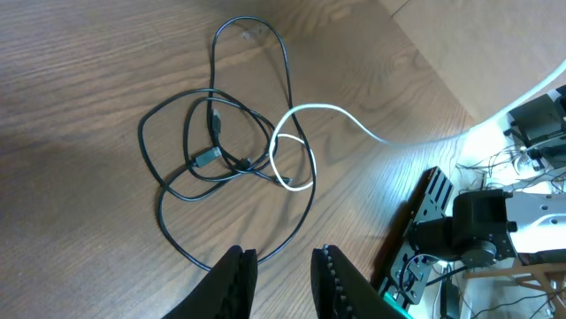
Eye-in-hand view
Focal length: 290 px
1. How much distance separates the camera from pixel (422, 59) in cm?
~81.9cm
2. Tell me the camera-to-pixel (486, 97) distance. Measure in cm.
~79.3cm
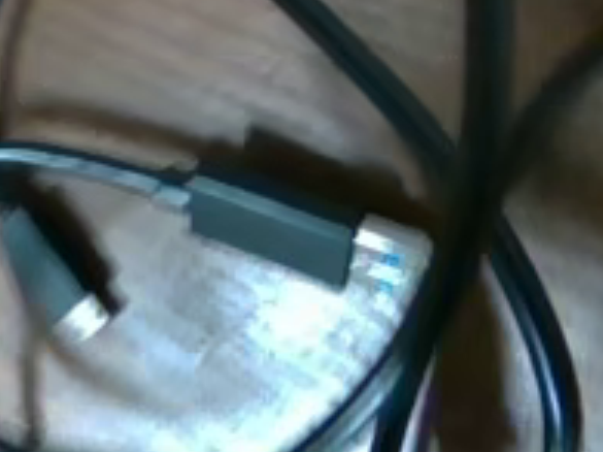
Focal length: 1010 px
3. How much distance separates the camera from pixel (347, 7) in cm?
~15.7cm
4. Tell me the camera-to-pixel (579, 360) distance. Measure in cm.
~15.4cm
